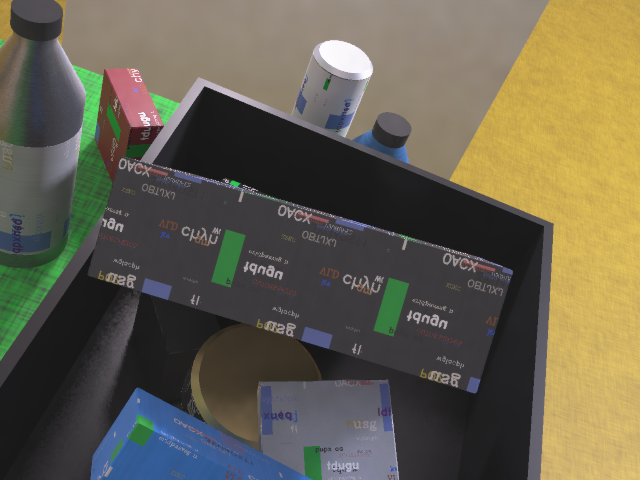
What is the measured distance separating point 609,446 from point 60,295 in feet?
4.40

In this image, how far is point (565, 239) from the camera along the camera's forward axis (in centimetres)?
195.1

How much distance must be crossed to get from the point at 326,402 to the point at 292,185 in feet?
0.80

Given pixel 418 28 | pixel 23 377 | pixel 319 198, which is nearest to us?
pixel 23 377

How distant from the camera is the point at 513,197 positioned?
2.00 metres

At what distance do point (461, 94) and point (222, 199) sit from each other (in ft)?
2.39

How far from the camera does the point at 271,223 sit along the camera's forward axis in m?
0.42

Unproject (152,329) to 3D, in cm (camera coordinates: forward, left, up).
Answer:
(55.8, 11.3, -6.0)

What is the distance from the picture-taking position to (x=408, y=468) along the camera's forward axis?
0.59 meters

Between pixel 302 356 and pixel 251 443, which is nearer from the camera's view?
pixel 251 443

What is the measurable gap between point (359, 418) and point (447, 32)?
679mm

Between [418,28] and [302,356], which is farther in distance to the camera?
[418,28]

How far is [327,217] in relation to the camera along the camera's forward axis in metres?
0.42

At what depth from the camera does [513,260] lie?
67.2 centimetres

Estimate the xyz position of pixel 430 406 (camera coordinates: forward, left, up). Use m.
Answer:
(0.639, -0.085, -0.129)

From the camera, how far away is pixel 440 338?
41.4cm

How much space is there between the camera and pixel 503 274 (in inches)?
16.18
